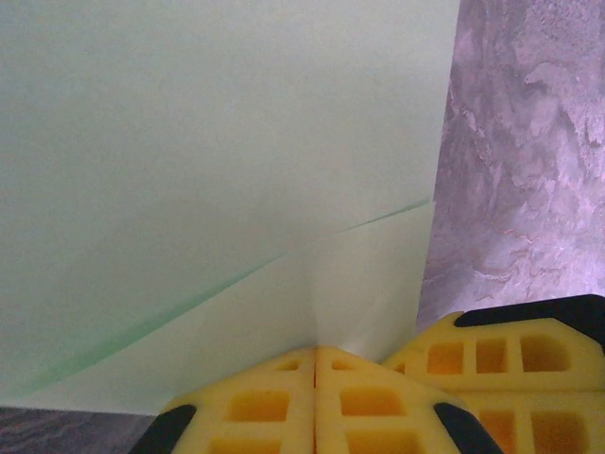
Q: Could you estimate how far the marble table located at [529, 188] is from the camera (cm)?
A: Roughly 15.6 cm from the viewpoint.
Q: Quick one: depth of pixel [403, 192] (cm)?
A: I'd estimate 9.7 cm.
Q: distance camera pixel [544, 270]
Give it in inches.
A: I'd say 8.0 in.
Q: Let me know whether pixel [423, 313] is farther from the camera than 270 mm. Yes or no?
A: No.
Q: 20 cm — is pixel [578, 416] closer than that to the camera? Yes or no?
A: Yes.
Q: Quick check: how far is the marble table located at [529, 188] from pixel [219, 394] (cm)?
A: They're about 14.9 cm apart.
